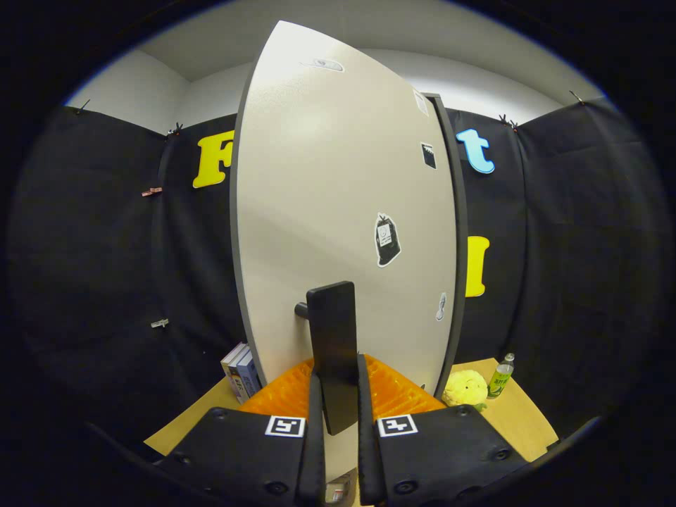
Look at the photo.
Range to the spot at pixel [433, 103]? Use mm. Around 298 mm
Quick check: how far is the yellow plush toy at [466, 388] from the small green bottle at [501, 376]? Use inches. Around 4.4 in
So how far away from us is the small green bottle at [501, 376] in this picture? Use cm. Around 43.7 cm
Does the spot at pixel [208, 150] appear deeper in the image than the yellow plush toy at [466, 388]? Yes
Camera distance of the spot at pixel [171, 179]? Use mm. Around 752 mm
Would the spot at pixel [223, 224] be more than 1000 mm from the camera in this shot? No
